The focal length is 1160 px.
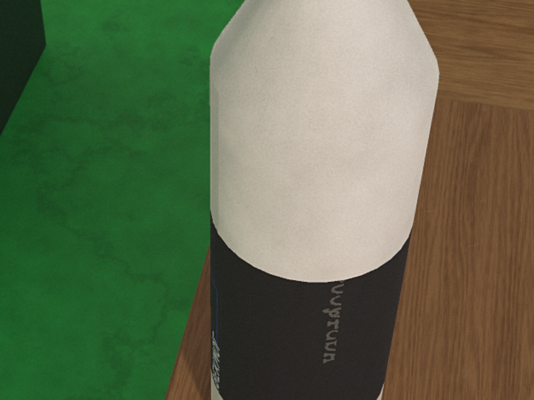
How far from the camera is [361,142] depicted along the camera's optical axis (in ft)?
1.369

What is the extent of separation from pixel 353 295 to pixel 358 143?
0.290 feet

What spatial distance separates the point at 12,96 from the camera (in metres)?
2.054

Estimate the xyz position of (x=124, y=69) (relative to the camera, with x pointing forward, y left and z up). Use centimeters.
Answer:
(216.8, 26.6, 24.4)

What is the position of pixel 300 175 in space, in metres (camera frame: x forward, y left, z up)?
(0.428, -0.012, 0.009)

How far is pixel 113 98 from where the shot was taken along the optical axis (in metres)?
2.109

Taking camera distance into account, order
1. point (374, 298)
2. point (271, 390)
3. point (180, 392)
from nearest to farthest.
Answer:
point (374, 298) < point (271, 390) < point (180, 392)

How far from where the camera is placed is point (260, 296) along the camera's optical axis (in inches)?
19.15

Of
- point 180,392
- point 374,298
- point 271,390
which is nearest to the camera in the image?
point 374,298

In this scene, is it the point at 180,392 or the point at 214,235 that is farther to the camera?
the point at 180,392

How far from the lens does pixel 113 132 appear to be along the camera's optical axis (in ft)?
6.719

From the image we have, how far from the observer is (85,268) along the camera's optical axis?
1.827 meters

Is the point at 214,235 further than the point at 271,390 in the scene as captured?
No

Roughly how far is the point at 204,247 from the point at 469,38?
579 mm

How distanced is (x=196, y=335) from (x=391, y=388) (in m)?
0.111

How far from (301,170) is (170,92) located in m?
1.722

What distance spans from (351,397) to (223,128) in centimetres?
16.5

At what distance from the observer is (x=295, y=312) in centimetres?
48.6

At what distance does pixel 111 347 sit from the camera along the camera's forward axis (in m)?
1.722

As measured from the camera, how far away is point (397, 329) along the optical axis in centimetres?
65.1

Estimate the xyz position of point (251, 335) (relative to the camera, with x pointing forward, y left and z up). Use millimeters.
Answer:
(509, 7, -59)

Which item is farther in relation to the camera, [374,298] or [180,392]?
[180,392]

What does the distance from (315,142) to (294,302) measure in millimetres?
91
